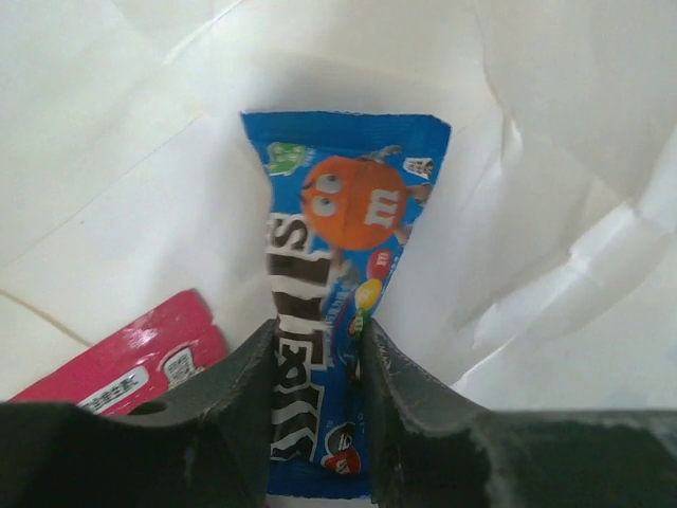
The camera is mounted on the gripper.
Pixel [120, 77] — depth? Depth: 177 millimeters.
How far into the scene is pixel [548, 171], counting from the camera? Its depth is about 145 millimeters.
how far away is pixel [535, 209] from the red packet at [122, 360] I get 167 millimeters.
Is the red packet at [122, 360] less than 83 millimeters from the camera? No.
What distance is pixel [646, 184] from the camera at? I'd say 140 millimeters.
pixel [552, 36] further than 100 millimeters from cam Yes.
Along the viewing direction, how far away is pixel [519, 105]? Pixel [519, 105] sits about 149 millimeters away.
